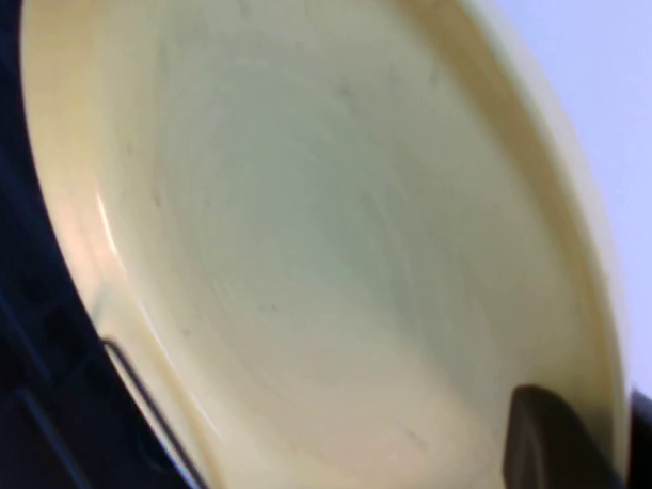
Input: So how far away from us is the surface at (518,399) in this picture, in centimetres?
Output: 11.2 cm
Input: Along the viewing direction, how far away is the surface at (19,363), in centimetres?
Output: 30.5 cm
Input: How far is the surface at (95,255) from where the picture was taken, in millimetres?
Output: 220 mm
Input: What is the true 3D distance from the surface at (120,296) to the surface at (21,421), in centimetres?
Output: 12.1 cm
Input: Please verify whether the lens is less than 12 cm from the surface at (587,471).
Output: yes
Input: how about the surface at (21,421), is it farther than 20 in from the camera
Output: no
